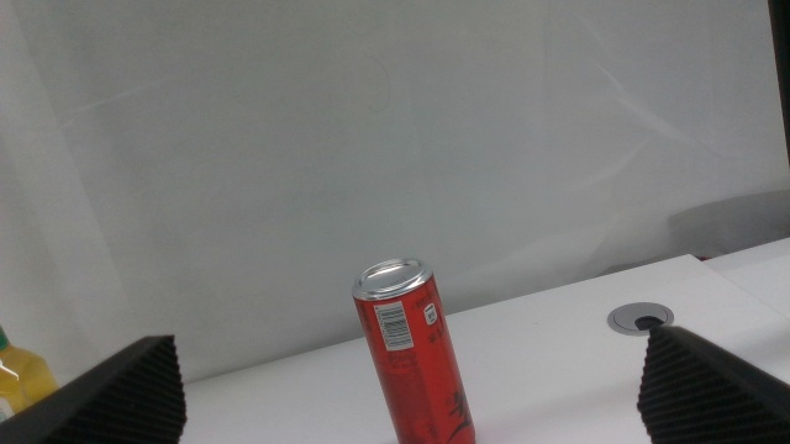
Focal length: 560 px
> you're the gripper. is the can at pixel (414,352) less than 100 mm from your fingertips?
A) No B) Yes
A
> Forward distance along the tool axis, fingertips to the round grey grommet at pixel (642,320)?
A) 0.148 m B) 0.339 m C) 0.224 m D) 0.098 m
B
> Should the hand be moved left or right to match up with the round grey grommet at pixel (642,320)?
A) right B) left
A
